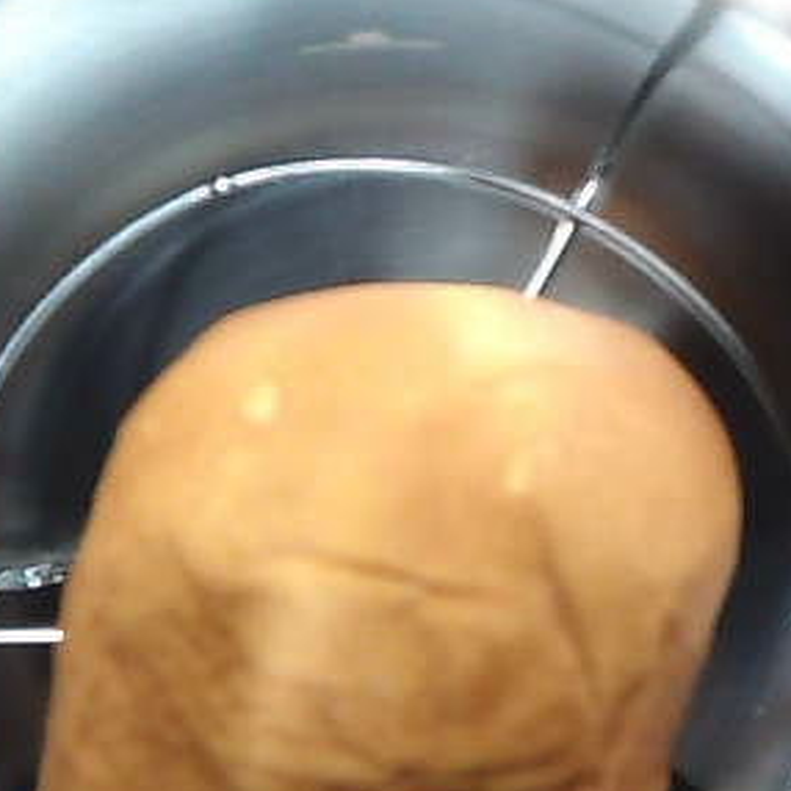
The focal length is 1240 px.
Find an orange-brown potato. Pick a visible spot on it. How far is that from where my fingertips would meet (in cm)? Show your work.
Where the fingertips would meet: at (347, 771), depth ≈ 12.3 cm
Orange-brown potato: at (374, 723), depth ≈ 7.8 cm
Ahead = object depth − fingertip depth = 7.8 − 12.3 = -4.5 cm
Right of the fingertips ≈ 0.1 cm
Down from the fingertips ≈ -1.4 cm
Total distance = √(ahead² + right² + down²) = √((-4.5)² + 0.1² + (-1.4)²) = 4.7 cm
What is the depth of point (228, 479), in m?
0.084
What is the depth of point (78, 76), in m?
0.130
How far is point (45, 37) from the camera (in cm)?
12.7
